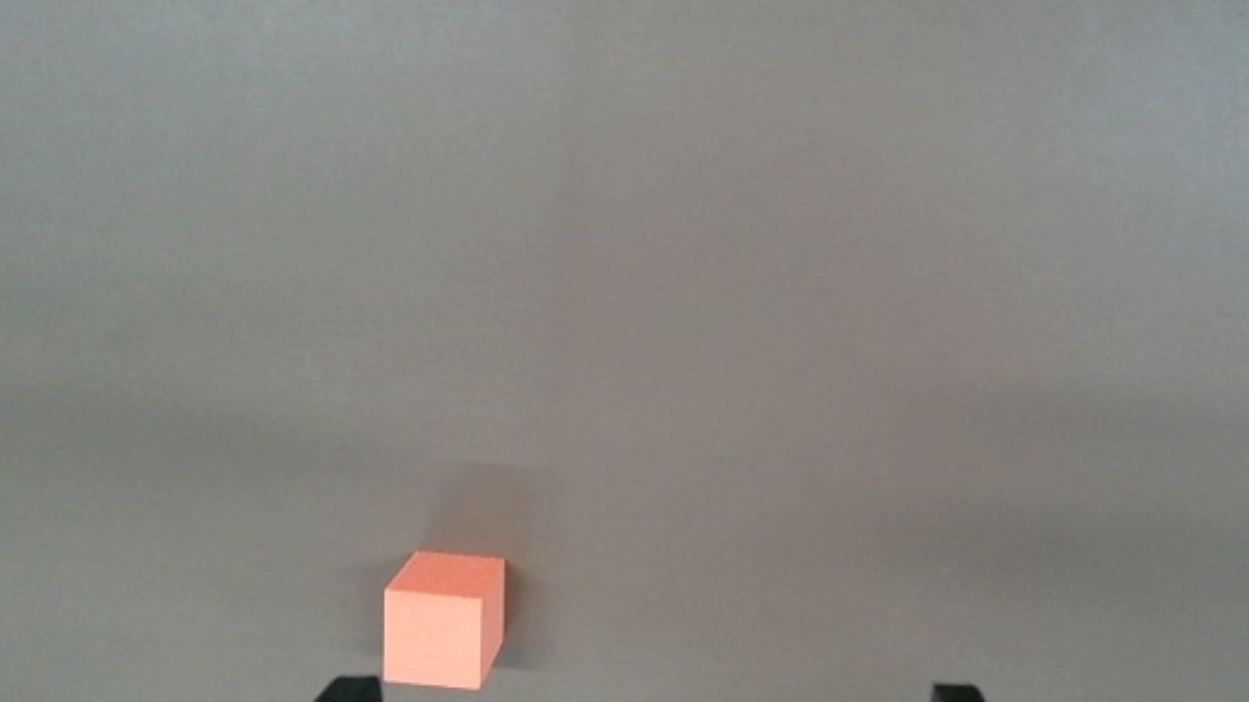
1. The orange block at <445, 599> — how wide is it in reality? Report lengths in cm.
7.2 centimetres
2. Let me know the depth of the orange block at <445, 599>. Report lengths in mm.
563 millimetres
